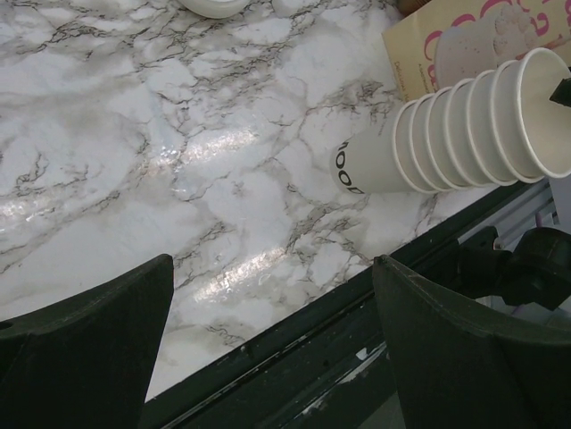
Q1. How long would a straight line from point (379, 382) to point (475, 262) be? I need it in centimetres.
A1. 21.0 cm.

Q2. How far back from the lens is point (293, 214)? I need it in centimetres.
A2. 37.7 cm.

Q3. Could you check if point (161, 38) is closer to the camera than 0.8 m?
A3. Yes.

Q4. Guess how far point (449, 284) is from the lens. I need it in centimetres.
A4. 49.3 cm.

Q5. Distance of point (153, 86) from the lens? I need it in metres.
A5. 0.311 m.

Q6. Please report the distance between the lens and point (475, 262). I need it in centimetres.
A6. 47.7 cm.

